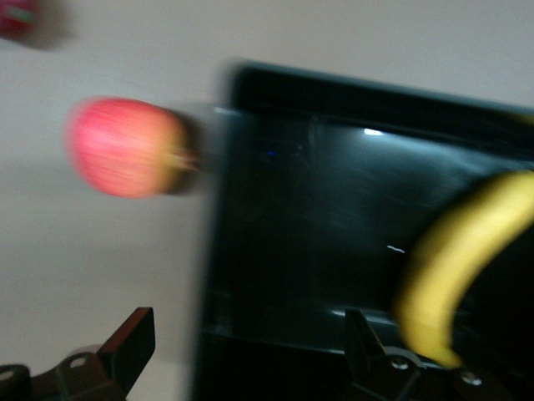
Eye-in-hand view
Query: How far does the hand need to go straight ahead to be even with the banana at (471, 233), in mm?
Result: 94
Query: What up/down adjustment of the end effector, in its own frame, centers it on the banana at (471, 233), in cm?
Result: up by 3.1
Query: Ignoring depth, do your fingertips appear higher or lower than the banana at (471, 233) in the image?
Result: lower
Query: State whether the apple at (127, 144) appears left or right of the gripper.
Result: left
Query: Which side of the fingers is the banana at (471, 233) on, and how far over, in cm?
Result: right by 17.1
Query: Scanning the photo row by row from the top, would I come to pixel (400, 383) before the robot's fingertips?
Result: no
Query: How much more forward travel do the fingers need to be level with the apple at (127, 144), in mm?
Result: 60
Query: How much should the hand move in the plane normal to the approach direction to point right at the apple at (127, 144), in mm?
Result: left by 85 / up by 97
